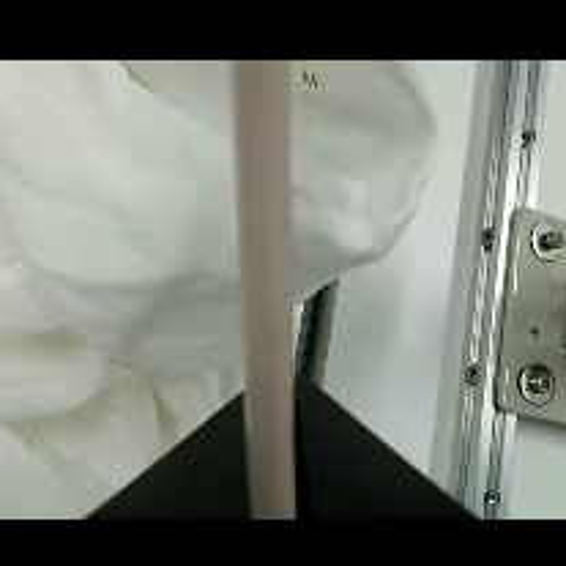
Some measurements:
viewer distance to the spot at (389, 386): 0.297 m.
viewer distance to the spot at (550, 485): 0.321 m.
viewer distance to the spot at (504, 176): 0.334 m.
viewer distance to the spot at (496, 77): 0.345 m.
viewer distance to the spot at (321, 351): 0.287 m.
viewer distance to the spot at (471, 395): 0.308 m.
